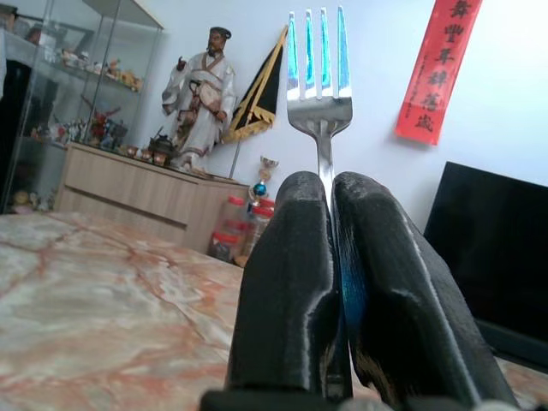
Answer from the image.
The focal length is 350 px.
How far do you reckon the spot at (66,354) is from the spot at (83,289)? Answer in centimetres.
approx. 16.7 cm
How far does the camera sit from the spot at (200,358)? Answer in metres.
approx. 0.412 m
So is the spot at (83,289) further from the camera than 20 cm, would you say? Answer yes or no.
yes
